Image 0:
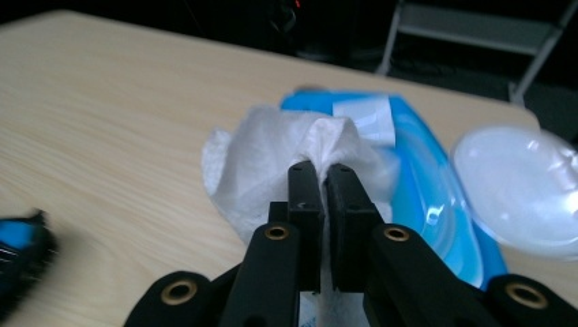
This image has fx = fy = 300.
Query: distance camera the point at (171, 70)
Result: 40.0 cm.
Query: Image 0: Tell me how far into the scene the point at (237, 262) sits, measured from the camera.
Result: 20.2 cm.
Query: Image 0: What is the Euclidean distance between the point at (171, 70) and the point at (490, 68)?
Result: 207.9 cm.
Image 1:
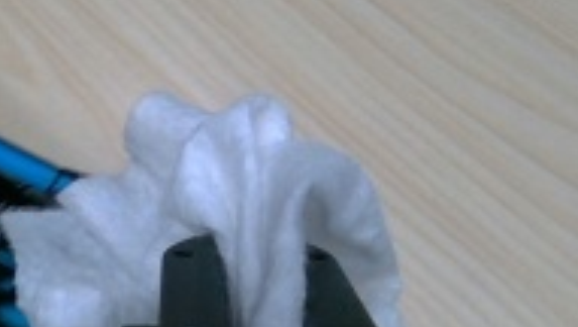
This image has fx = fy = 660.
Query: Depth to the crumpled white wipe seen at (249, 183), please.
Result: 10.5 cm.
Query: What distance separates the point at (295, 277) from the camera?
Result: 9.1 cm.
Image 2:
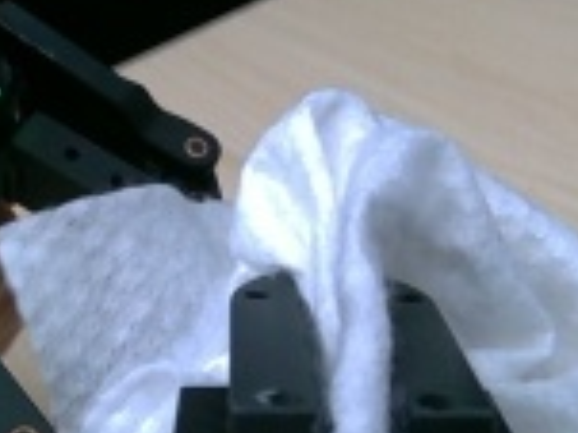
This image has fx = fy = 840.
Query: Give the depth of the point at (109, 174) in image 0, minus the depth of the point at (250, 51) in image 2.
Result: -22.2 cm.
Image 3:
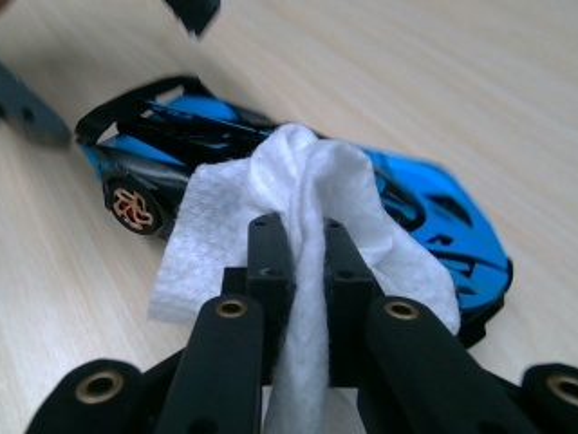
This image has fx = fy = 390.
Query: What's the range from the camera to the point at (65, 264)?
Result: 14.6 cm.
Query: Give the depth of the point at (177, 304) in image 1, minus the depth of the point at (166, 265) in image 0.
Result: -11.9 cm.
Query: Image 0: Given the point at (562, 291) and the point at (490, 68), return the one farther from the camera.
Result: The point at (490, 68).
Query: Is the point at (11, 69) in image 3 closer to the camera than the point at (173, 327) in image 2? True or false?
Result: False.
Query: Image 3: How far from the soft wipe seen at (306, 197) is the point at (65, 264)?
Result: 11.0 cm.
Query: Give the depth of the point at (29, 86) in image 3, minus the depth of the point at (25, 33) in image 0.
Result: -27.3 cm.
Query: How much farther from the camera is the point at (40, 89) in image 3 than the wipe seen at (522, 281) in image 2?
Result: 9.5 cm.
